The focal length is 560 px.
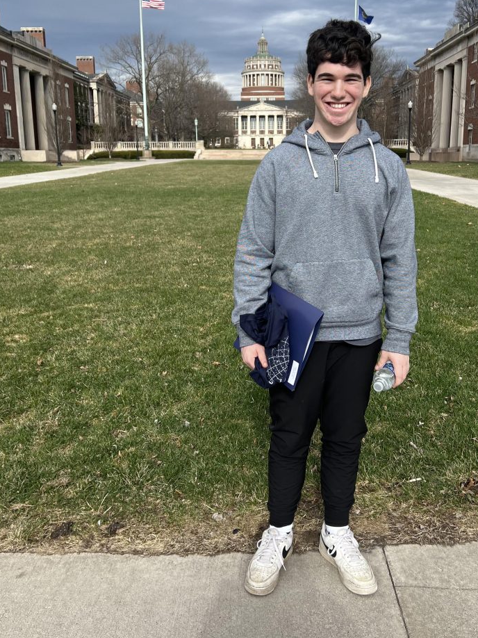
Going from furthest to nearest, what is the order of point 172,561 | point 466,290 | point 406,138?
1. point 406,138
2. point 466,290
3. point 172,561

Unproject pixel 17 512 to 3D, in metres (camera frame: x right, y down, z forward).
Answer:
(-1.04, 0.90, 2.71)

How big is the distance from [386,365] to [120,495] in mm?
1469

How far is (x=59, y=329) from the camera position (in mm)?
5141

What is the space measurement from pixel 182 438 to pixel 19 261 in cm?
557

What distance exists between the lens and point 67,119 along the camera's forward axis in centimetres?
5835

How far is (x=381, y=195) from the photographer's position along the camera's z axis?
6.77 feet

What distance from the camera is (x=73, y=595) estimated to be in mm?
2209

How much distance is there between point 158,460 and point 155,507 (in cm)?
40

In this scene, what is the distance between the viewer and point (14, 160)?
155 feet

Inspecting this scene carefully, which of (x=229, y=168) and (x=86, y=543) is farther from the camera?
(x=229, y=168)

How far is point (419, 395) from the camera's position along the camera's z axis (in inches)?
148

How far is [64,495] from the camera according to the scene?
9.25ft

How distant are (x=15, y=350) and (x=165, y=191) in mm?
13722

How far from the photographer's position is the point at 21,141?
165 ft

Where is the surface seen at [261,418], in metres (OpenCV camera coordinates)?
(0.14, 0.62, 3.55)

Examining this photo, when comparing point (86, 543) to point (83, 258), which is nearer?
point (86, 543)

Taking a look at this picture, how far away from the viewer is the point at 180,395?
386cm

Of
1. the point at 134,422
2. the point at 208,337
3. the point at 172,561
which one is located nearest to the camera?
the point at 172,561

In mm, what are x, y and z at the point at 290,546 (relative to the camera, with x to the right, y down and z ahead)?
(217, 957, 2408)

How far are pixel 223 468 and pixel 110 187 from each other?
673 inches

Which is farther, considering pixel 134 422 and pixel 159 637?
pixel 134 422

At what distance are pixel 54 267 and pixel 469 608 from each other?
6601mm
